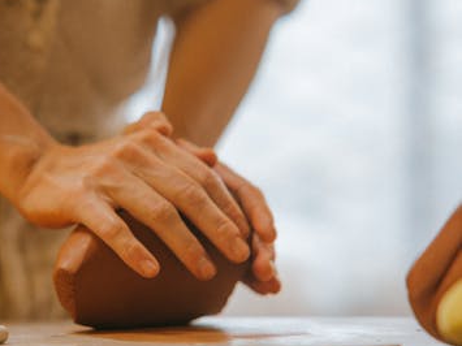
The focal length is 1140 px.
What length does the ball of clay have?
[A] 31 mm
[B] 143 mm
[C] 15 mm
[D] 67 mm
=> B
